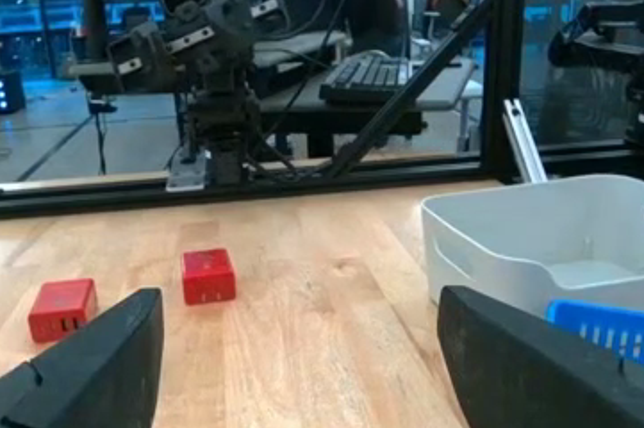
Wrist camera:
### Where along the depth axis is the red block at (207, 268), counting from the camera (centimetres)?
51.9 centimetres

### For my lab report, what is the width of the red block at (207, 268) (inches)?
1.8 inches

